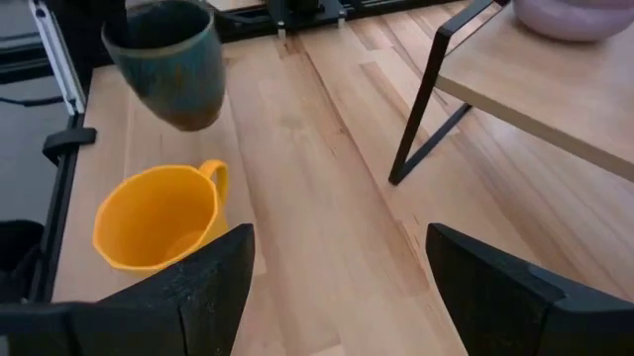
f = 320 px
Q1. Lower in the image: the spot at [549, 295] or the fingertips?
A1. The spot at [549, 295] is lower in the image.

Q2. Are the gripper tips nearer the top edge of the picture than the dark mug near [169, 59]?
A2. No.

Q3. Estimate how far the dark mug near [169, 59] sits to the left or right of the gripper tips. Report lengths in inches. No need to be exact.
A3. 5 in to the left, approximately.

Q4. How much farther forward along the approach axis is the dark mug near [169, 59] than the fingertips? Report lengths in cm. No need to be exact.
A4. 20 cm.

